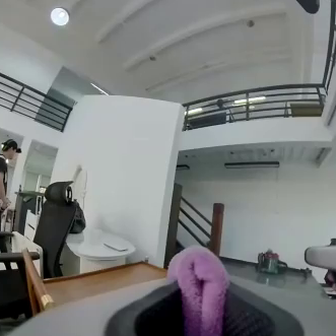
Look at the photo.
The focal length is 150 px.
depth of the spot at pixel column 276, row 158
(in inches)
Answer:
The spot at pixel column 276, row 158 sits about 116.1 in away.
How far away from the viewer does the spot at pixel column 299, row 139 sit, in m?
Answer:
I'd estimate 1.854 m.
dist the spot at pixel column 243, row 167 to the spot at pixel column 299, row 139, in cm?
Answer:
Roughly 123.5 cm.
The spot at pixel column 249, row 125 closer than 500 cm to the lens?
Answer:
Yes.
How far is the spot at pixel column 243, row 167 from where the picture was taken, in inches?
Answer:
I'd estimate 114.5 in.
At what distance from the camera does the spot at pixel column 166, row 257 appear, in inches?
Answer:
Close to 43.2 in.
